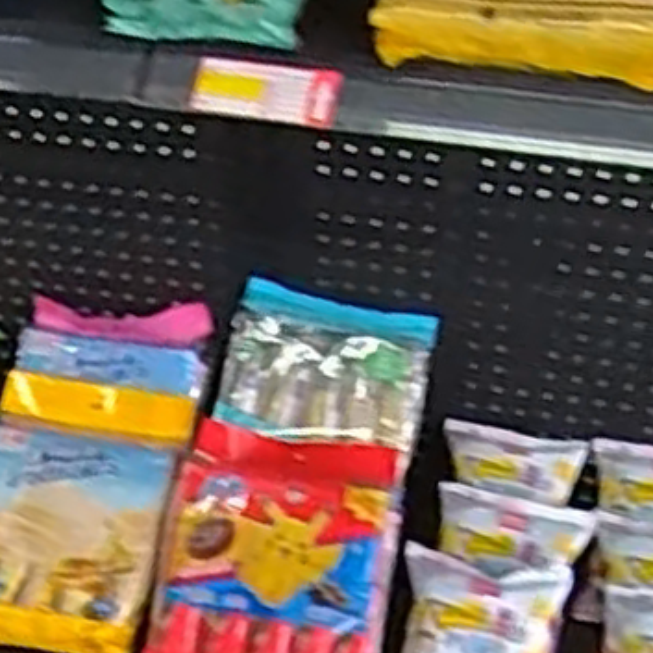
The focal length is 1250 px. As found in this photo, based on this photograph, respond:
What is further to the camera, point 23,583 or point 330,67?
point 23,583

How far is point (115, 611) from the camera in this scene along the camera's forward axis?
1086 millimetres

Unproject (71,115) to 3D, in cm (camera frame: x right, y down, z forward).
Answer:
(-23.4, -19.4, 114.0)

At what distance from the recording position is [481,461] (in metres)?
1.204

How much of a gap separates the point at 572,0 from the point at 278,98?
19.5 centimetres

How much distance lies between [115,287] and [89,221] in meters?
0.075

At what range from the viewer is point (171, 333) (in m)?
1.228

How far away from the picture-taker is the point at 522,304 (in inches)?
45.78

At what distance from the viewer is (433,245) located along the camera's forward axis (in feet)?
3.761

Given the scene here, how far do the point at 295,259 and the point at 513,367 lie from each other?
0.231 meters

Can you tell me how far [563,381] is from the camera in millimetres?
1196

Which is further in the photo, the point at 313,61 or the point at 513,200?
the point at 513,200

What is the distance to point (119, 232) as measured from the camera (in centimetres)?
120.5

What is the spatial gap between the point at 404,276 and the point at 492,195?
0.123 metres

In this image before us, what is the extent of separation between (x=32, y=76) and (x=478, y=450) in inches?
22.92

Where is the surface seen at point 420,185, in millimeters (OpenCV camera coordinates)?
(84, -125, 1107)

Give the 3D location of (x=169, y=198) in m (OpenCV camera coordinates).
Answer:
(-0.148, -0.120, 1.172)

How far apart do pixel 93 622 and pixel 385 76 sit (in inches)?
21.88

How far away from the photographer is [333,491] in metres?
1.100

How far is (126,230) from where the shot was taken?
47.24 inches
